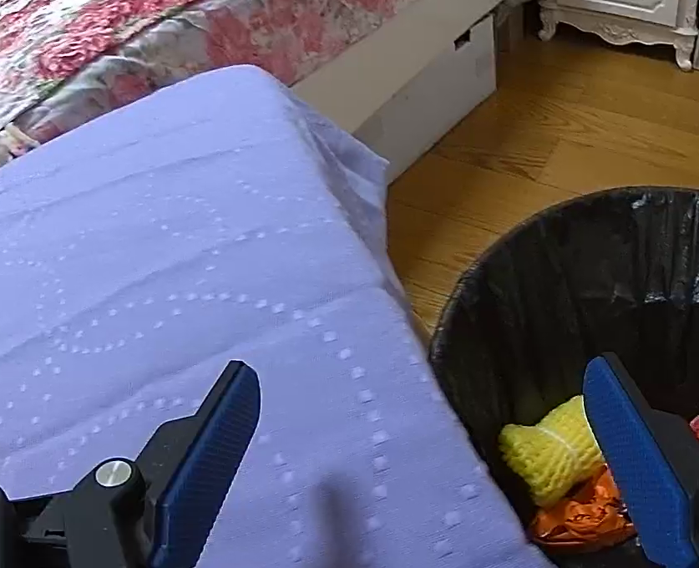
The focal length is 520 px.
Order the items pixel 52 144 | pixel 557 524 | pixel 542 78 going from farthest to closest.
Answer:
pixel 542 78 → pixel 52 144 → pixel 557 524

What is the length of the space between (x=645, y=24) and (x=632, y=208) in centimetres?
145.6

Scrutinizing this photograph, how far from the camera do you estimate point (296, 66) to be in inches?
29.57

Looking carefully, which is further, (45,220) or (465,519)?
(45,220)

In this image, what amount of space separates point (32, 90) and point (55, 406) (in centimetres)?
46.1

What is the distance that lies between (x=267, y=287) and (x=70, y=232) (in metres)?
0.14

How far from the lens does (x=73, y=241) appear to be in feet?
0.79

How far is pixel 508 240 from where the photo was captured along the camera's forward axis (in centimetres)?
27.8

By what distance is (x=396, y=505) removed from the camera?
0.428 ft

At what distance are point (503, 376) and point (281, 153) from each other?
177 mm

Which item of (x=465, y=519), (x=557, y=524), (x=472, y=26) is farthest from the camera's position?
(x=472, y=26)

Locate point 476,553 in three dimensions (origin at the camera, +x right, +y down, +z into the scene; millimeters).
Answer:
(30, 70, 117)

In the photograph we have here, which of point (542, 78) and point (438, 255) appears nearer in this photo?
point (438, 255)

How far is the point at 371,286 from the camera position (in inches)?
7.24

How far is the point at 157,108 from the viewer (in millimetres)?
321

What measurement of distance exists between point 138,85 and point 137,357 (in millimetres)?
480

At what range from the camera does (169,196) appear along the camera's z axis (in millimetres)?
244

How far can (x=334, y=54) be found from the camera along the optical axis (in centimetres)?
81.2

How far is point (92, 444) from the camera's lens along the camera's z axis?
6.38 inches

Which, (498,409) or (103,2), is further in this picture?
(103,2)

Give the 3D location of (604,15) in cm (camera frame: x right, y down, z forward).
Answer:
(80.4, -86.2, 133.7)

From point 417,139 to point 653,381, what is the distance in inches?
39.01

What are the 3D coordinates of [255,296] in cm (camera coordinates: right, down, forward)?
(-3.5, 0.5, 19.0)
